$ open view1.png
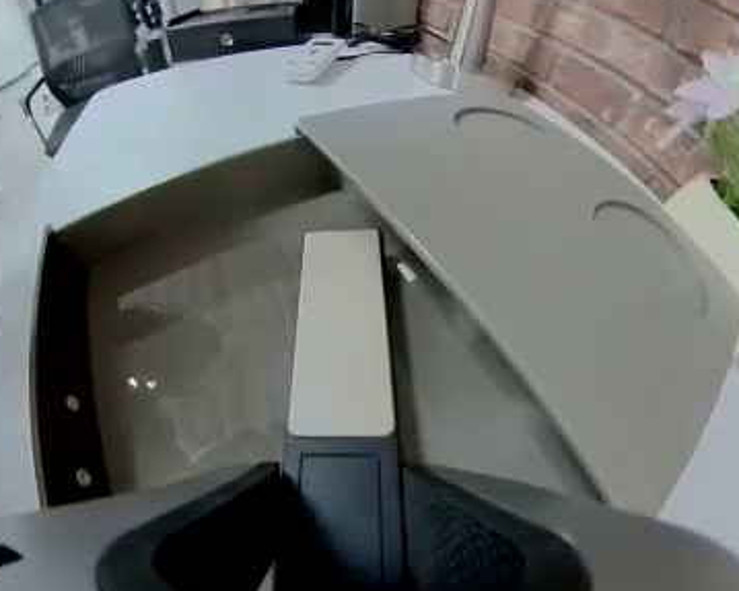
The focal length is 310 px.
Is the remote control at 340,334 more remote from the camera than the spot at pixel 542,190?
No.
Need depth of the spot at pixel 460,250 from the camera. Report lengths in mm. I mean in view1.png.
118
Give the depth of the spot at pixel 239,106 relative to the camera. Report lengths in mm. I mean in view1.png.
284
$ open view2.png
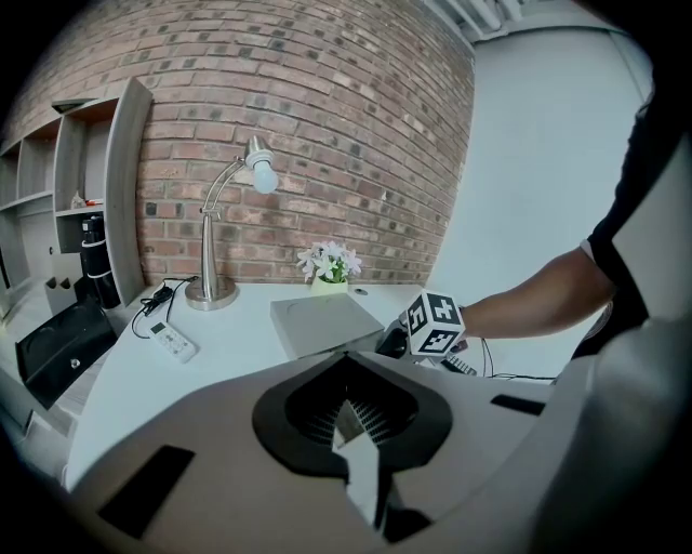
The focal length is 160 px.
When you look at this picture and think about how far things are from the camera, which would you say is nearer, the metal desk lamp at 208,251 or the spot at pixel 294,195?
metal desk lamp at 208,251
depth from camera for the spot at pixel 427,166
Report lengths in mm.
634
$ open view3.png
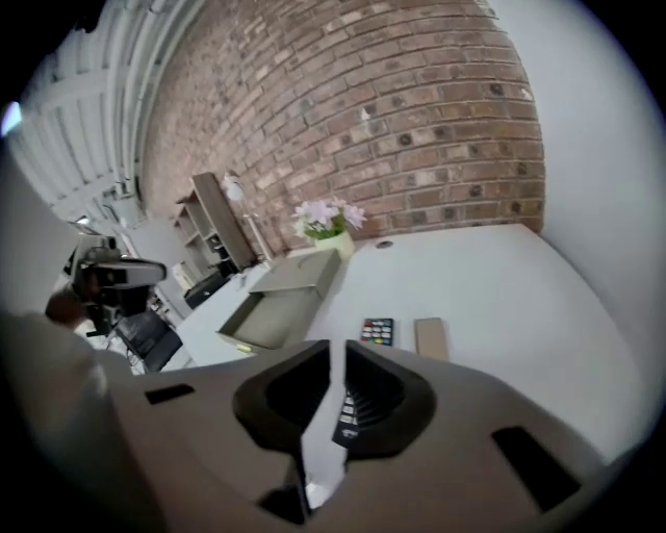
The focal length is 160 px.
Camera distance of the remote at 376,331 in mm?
226
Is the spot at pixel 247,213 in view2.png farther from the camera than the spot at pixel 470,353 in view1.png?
Yes.
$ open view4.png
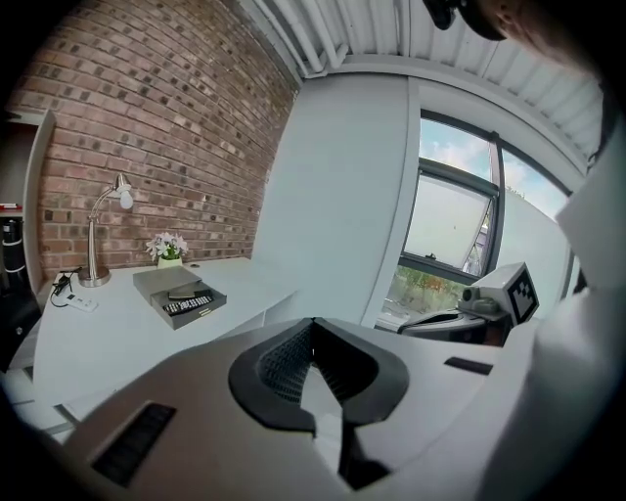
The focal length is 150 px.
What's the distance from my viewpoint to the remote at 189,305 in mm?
396
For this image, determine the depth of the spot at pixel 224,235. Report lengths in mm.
973
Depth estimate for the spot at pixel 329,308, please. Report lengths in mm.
1037
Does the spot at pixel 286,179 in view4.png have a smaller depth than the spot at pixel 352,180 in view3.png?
No.
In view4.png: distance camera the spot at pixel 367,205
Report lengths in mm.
936
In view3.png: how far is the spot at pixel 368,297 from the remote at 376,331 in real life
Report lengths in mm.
103
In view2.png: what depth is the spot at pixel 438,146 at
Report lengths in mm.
609
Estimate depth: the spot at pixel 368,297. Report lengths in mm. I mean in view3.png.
323
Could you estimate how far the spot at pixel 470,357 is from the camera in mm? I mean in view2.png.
419
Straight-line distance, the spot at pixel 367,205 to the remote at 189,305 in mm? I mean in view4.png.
1067
